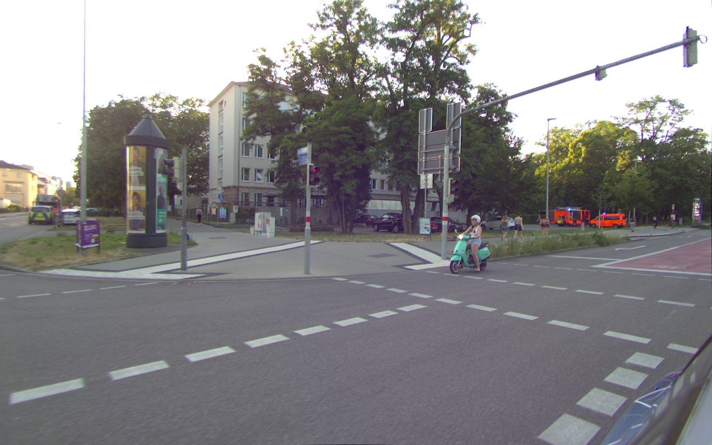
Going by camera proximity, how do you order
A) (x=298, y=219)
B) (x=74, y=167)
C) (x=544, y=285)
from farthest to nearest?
(x=298, y=219) → (x=74, y=167) → (x=544, y=285)

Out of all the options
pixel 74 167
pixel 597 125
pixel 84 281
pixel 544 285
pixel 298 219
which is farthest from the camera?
pixel 597 125

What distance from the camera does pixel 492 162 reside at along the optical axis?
29.2 meters

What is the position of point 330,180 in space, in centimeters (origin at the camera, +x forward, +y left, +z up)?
(2651, 146, 261)

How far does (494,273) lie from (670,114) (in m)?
70.4

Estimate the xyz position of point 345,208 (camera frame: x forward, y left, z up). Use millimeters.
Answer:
(28280, 450, 703)

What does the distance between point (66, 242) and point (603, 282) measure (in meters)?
20.1

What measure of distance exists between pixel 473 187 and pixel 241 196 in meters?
29.8

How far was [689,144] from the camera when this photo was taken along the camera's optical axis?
5916 centimetres

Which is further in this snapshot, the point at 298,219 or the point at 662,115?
the point at 662,115

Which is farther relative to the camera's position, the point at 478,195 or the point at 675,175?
the point at 675,175

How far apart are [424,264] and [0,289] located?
10.8 m

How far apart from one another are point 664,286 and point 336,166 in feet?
61.0

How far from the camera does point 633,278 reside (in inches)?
357

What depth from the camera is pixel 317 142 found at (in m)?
23.6

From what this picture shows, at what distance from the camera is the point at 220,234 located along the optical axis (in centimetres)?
2241

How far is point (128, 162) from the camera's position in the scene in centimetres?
1491

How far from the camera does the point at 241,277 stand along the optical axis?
9551mm

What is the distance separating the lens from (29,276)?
9386 mm

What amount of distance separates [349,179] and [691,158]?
6640cm

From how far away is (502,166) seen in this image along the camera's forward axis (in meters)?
30.7

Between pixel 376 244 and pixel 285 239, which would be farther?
pixel 285 239

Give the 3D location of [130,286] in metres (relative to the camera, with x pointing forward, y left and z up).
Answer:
(8.32, 4.99, -1.48)
